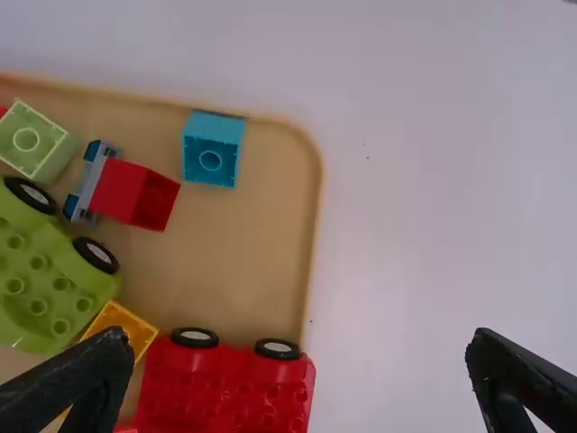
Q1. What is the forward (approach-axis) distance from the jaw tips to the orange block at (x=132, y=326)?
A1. 8.1 centimeters

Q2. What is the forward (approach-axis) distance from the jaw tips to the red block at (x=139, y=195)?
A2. 10.9 centimeters

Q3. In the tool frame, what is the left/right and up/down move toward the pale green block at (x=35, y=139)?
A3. left by 14.5 centimeters and up by 2.8 centimeters

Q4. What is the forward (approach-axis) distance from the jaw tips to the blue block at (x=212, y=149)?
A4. 13.0 centimeters

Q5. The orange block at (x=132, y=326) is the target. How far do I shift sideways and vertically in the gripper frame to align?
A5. left by 9.3 centimeters and down by 6.8 centimeters

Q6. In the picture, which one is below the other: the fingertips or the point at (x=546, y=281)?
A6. the fingertips

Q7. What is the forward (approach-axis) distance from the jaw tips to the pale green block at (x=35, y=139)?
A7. 12.3 centimeters

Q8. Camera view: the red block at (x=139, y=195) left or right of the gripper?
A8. left

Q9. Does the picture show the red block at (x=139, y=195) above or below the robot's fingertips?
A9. above

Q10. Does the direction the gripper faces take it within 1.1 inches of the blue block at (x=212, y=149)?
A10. no

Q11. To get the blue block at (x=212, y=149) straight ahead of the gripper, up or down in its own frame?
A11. up

